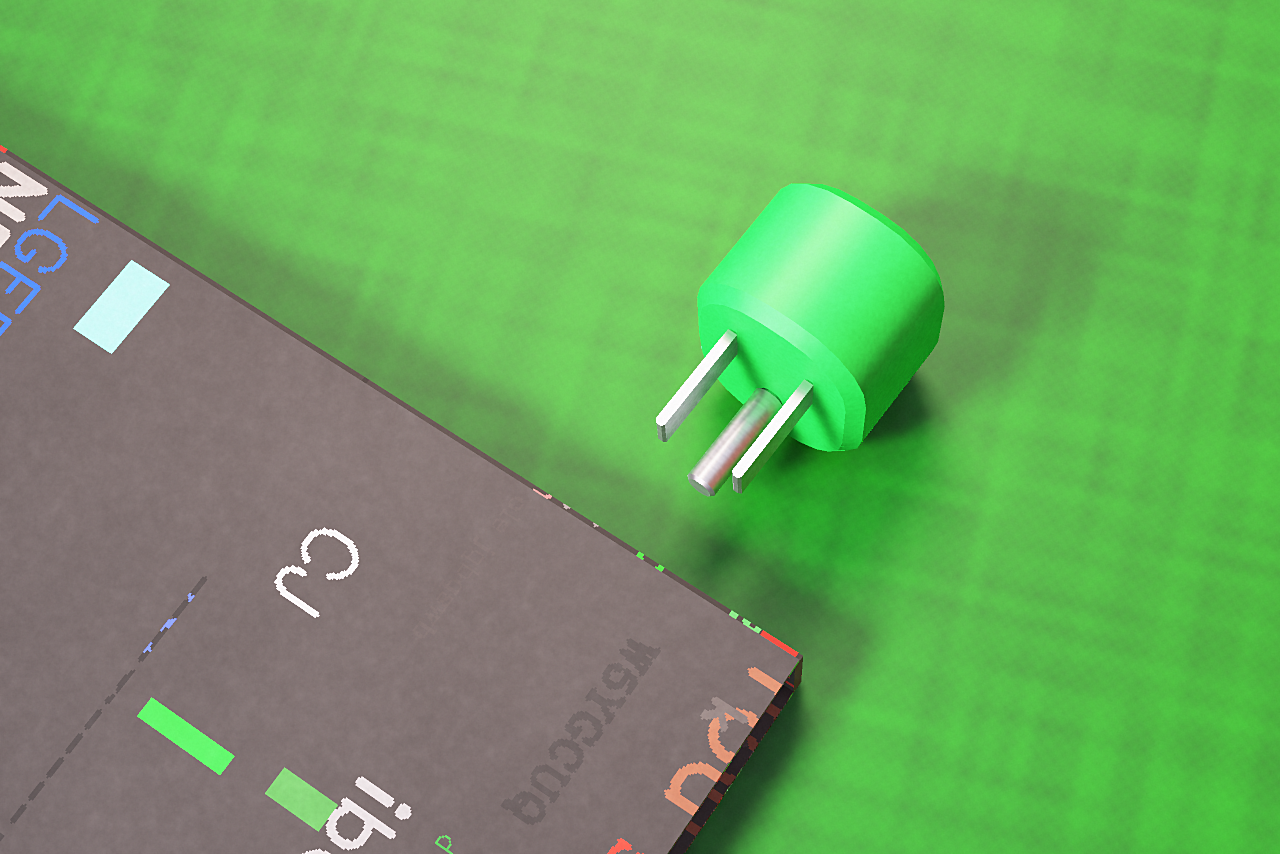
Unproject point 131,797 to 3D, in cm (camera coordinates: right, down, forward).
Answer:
(-6.7, 4.9, 28.3)

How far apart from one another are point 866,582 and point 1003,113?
8.0 cm

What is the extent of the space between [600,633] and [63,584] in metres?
0.075

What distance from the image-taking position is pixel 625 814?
0.915 ft

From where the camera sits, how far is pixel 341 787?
11.10 inches

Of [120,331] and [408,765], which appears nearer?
[408,765]

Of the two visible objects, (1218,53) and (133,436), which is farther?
(1218,53)

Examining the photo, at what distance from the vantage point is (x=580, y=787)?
0.920ft

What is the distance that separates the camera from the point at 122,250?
31.5cm

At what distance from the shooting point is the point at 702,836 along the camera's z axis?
0.291 m

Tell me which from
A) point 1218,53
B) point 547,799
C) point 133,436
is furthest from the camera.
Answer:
point 1218,53

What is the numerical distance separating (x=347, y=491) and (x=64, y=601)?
0.041 metres

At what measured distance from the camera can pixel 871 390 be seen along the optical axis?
0.941 ft

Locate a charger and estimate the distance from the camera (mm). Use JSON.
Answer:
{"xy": [808, 331], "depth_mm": 280}

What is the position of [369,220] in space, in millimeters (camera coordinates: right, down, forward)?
(-42, -32, 330)

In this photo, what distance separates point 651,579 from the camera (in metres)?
0.291

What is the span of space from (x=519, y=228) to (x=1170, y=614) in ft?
0.369

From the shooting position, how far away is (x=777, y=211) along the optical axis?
0.955 feet
